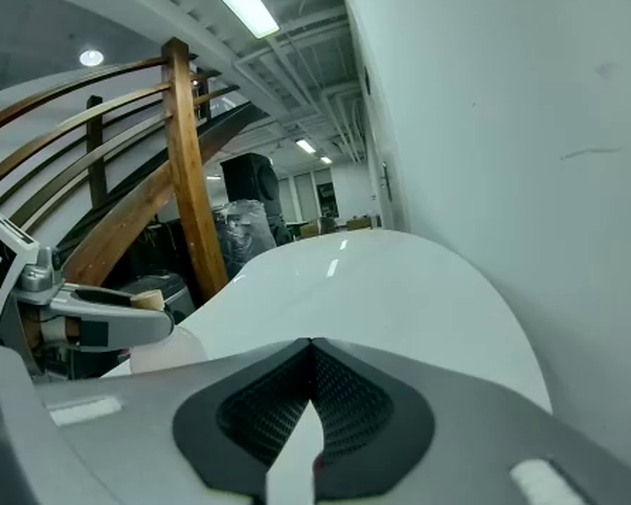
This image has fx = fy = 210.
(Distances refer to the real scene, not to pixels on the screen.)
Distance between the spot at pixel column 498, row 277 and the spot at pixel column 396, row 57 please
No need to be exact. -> 0.6 m
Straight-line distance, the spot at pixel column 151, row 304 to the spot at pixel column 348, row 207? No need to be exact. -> 4.0 m
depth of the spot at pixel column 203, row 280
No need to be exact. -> 1.3 m
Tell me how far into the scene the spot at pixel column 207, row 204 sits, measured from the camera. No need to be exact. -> 1.3 m
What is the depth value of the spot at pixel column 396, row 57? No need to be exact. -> 0.5 m
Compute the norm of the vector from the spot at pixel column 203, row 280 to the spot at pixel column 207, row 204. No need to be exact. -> 0.5 m
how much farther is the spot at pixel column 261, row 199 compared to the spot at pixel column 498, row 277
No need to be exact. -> 2.1 m
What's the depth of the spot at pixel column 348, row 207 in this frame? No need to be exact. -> 4.0 m
